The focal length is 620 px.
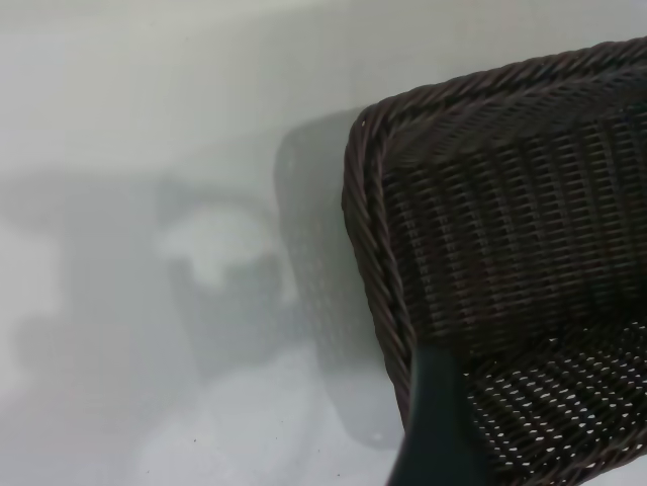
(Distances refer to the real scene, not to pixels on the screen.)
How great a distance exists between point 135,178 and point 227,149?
0.053 meters

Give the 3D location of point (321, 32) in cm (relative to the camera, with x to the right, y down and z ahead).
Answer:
(-0.5, -13.0, 37.2)

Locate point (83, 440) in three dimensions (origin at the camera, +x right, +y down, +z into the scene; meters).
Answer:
(-0.129, 0.100, 0.327)

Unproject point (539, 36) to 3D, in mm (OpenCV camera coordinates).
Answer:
(140, -143, 420)

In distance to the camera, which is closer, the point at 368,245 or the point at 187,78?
the point at 368,245

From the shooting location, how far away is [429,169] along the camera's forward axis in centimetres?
37.7

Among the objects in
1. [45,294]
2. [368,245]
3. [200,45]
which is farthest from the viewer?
[200,45]

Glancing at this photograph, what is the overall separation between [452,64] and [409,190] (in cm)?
9.3

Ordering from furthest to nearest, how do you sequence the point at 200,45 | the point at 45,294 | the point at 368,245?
the point at 200,45
the point at 45,294
the point at 368,245

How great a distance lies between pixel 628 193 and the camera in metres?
0.411

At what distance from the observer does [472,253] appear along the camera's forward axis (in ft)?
1.251

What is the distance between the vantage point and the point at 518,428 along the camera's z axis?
0.329 m

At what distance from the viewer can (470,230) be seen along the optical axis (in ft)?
1.253

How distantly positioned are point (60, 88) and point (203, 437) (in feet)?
0.664

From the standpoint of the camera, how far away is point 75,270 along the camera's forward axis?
12.87 inches

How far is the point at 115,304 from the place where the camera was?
0.333m

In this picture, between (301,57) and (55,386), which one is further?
(301,57)

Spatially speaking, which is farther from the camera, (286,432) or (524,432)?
(286,432)

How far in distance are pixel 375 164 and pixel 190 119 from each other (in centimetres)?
12.8

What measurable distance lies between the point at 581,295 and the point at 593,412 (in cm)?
9.5

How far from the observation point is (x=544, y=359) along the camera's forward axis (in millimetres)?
376

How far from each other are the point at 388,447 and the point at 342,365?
5.9 centimetres

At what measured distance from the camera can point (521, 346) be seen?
387mm
